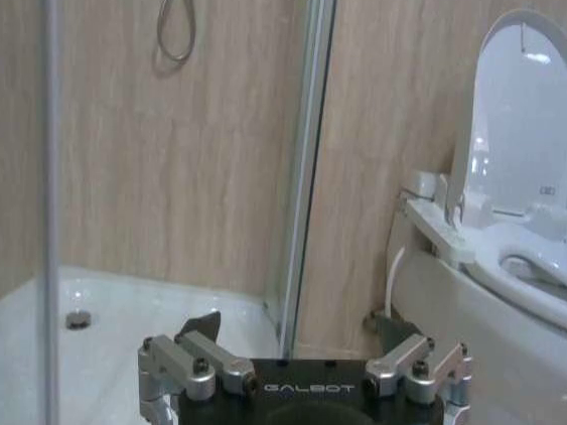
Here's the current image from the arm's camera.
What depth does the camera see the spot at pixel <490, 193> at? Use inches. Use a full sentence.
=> Measured from the camera, the spot at pixel <490, 193> is 37.8 inches away.
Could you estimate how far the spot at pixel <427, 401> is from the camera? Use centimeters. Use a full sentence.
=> Relative to the camera, the spot at pixel <427, 401> sits at a depth of 13.8 centimeters.
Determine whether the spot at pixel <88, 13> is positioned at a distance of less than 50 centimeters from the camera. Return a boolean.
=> false
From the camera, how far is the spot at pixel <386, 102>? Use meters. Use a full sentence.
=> The distance between the lens and the spot at pixel <386, 102> is 1.190 meters.
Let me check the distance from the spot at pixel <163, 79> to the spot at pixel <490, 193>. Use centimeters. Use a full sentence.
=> The distance from the spot at pixel <163, 79> to the spot at pixel <490, 193> is 105.4 centimeters.
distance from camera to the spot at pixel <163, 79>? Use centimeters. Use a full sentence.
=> The spot at pixel <163, 79> appears at a camera distance of 109.9 centimeters.
